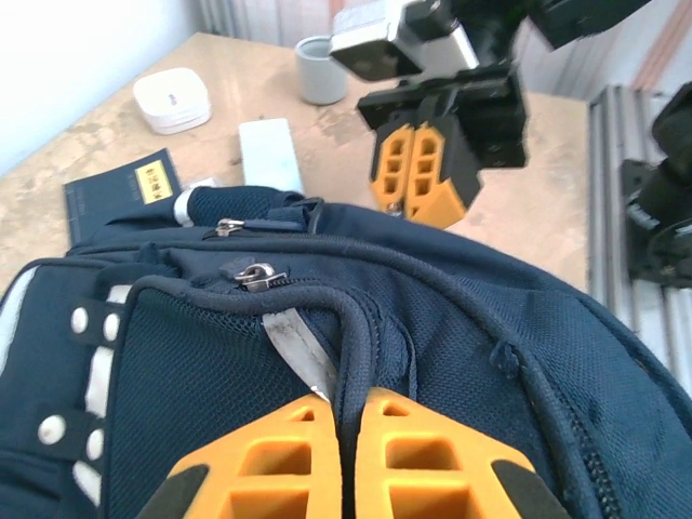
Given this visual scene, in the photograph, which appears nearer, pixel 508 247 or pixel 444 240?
pixel 444 240

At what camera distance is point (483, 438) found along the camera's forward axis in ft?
0.226

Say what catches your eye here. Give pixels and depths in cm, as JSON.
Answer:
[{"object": "pale block", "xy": [268, 154], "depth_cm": 52.7}]

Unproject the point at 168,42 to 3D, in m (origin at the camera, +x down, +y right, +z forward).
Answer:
(-0.419, -0.340, 0.818)

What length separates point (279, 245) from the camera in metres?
0.146

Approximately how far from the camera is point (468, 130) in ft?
0.860

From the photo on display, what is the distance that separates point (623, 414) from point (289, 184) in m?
0.431

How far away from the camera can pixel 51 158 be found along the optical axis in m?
0.559

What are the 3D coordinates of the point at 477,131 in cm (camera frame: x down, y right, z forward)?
(-7.8, 8.4, 26.1)

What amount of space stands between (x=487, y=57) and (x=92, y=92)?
26.52 inches

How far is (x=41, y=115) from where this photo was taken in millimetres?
620

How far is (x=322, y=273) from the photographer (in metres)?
0.133

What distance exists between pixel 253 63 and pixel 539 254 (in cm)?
56.5

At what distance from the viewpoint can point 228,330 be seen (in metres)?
0.112

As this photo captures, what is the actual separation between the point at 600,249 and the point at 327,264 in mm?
438

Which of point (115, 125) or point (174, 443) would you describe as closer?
point (174, 443)

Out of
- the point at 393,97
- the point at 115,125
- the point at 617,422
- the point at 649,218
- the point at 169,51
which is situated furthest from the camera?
the point at 169,51

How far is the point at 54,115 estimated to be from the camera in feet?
2.098
